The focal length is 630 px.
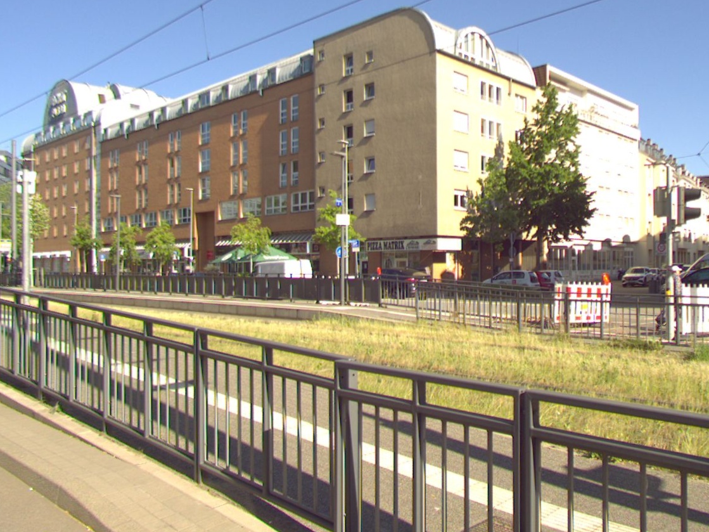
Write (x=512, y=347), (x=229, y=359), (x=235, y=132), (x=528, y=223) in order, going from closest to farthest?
1. (x=229, y=359)
2. (x=512, y=347)
3. (x=528, y=223)
4. (x=235, y=132)

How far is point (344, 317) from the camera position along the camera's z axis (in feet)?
53.2

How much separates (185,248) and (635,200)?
49.1m

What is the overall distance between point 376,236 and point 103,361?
38.9 m

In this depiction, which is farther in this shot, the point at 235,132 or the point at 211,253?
the point at 211,253

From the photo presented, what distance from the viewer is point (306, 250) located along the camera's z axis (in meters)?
52.8

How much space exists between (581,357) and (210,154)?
5931cm

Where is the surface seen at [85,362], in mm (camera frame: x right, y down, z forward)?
(-3275, 1148, 8150)

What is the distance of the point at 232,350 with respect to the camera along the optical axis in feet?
37.5

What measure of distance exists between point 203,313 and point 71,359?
1321cm

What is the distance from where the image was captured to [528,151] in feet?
148

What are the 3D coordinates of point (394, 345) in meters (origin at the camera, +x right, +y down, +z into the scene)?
(0.79, 1.50, 12.34)

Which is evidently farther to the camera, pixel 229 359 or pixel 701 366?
pixel 229 359

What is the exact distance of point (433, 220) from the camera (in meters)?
42.6

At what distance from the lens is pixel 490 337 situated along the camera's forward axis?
1259 cm

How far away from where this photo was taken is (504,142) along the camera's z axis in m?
48.0

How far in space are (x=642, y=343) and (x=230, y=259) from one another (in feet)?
148

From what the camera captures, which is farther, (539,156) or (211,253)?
(211,253)

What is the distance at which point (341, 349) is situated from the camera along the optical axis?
11333mm

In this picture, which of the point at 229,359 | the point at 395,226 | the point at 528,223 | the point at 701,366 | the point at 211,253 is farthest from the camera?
the point at 211,253

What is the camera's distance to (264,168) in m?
58.3

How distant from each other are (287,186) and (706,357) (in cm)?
4821

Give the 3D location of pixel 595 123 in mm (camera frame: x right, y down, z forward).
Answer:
(24023, -13783, 60692)
